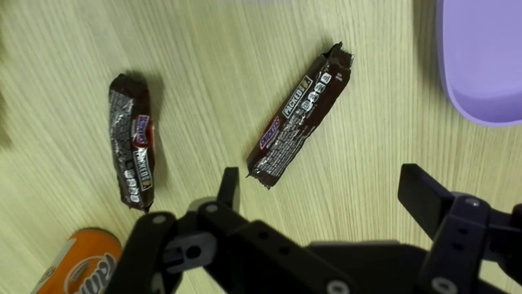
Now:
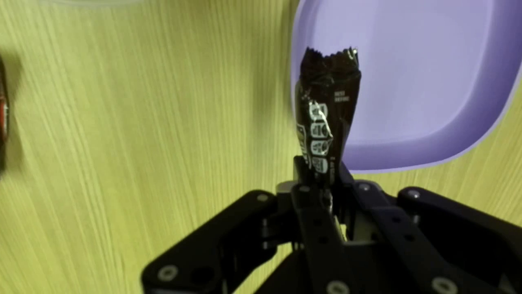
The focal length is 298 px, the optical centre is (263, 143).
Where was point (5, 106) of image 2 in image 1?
[153, 127]
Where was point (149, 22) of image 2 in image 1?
[280, 13]
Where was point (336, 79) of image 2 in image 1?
moved
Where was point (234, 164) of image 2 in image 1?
[368, 142]
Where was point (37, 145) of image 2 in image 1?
[180, 159]
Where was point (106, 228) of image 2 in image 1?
hidden
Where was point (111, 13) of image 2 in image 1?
[244, 13]
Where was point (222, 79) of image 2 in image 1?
[354, 56]
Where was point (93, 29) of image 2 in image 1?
[227, 33]
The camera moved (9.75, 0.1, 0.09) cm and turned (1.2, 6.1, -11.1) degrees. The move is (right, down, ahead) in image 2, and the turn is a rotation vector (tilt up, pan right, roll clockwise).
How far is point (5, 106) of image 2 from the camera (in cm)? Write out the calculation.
Same point in image 1: (153, 127)
Lens distortion: small
Corrected for the turn = (153, 127) rotated by (-1.2, -6.1, 11.1) degrees = (121, 108)
Shift in x = 121 - 5 = 116 px
Pixels from centre = 121 - 263 = -142 px
Depth = (focal length * move right - pixels from centre * move ahead) / shift = (298 * 9.75 - (-142) * 0.09) / 116 = (2905.5 - (-12.78)) / 116 = 2918.28 / 116 = 25.2 cm
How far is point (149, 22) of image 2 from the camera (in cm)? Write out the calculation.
Same point in image 1: (280, 13)
Lens distortion: small
Corrected for the turn = (280, 13) rotated by (-1.2, -6.1, 11.1) degrees = (272, 23)
Shift in x = 272 - 149 = 123 px
Pixels from centre = 272 - 263 = 9 px
Depth = (focal length * move right - pixels from centre * move ahead) / shift = (298 * 9.75 - 9 * 0.09) / 123 = (2905.5 - 0.81) / 123 = 2904.69 / 123 = 23.6 cm
